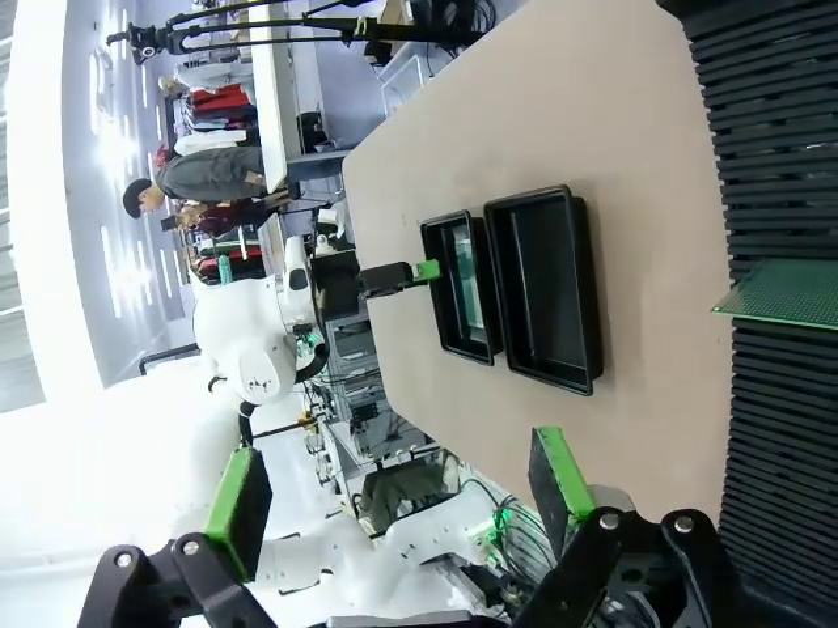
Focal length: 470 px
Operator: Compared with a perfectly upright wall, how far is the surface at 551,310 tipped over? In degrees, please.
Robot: 88
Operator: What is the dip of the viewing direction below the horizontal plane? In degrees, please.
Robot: 22
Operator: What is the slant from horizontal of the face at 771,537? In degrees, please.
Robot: 2
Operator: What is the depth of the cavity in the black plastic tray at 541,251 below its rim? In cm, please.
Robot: 2.8
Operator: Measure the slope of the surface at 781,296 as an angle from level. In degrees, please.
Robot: 78
